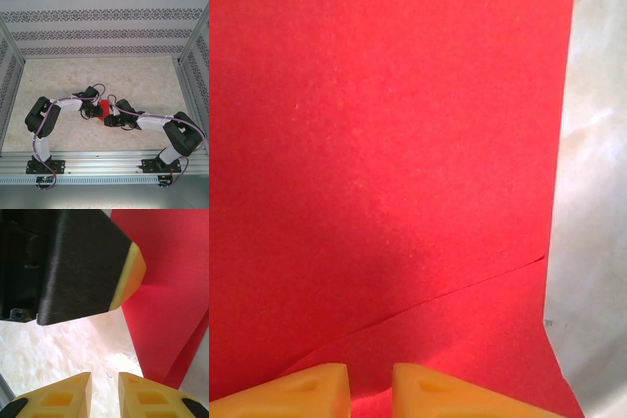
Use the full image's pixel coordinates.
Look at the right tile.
1. Please report the distance between the lens and the paper at pixel x=293, y=149.
7.2 centimeters
2. Estimate the camera's range to the surface at x=500, y=109.
9.5 centimeters
3. Kindly provide the distance between the surface at x=254, y=314 and the paper at pixel x=293, y=149.
3.0 centimeters
4. Which has the larger distance to the camera, the surface at x=249, y=165 or the surface at x=388, y=398?
the surface at x=388, y=398
